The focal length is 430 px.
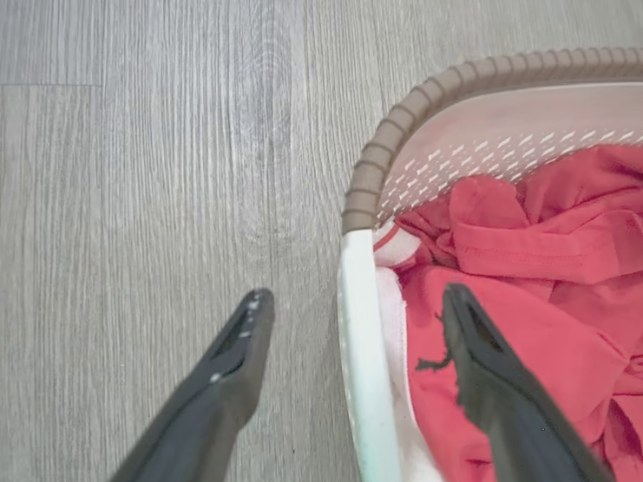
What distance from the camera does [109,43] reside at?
288 millimetres

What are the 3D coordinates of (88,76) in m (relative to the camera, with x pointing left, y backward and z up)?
(0.147, -0.282, 0.104)

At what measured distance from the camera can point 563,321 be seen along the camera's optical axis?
21.6 centimetres

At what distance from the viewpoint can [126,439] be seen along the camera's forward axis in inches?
9.74

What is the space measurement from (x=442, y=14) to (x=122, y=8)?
0.766ft

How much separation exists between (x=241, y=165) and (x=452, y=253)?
0.148m

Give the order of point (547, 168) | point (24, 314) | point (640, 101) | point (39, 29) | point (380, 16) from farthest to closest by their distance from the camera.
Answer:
point (380, 16), point (39, 29), point (24, 314), point (547, 168), point (640, 101)

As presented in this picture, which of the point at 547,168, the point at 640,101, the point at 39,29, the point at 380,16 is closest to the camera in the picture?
the point at 640,101

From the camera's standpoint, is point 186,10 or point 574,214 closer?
point 574,214

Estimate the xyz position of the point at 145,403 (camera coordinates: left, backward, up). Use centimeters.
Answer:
(10.0, -25.2, -9.3)

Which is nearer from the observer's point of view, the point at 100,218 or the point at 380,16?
the point at 100,218

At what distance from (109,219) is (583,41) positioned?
16.01 inches

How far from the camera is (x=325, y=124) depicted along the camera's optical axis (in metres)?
0.298

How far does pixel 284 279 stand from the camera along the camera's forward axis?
0.900ft

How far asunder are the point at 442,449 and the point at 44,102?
306mm

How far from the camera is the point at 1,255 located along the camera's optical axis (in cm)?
25.7

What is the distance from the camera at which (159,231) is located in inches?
10.65

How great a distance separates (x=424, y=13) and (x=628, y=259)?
24.0cm

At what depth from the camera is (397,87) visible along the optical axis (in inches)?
12.25

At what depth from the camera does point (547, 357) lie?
0.214 meters

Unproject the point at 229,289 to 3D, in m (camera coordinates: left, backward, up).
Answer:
(0.056, -0.269, -0.030)

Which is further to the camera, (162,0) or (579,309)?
(162,0)

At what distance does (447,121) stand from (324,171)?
0.411ft
